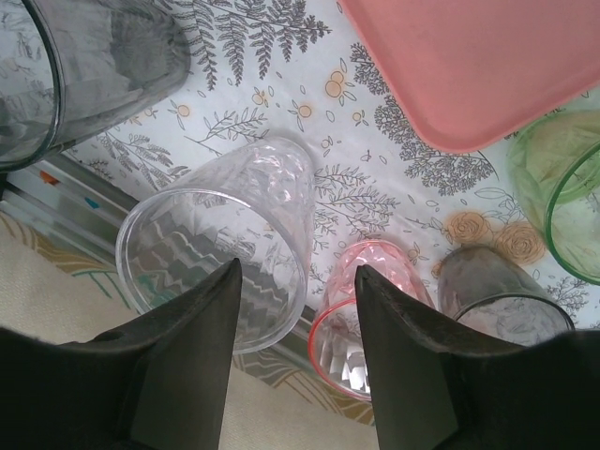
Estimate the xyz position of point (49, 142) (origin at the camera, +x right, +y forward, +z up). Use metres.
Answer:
(-0.096, 0.138, 0.031)

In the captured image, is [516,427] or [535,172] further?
[535,172]

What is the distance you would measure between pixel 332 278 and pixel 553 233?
5.97 inches

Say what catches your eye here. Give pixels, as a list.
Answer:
- clear glass (253, 206)

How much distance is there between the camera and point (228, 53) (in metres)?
0.246

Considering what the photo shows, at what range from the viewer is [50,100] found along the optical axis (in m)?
0.134

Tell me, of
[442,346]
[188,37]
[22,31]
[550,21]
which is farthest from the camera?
[188,37]

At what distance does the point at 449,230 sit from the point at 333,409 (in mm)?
160

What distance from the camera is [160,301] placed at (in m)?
0.167

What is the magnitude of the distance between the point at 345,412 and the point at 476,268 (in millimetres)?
143

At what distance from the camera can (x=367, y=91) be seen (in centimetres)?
24.3

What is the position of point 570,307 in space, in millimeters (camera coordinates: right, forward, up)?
(213, 290, -66)

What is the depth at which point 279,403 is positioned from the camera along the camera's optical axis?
26.2 cm

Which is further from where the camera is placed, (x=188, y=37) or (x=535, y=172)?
(x=188, y=37)

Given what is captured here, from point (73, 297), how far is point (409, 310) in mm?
219

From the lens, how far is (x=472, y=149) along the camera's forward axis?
235 mm

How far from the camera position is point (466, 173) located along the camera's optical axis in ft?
0.843

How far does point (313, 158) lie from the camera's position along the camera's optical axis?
268mm
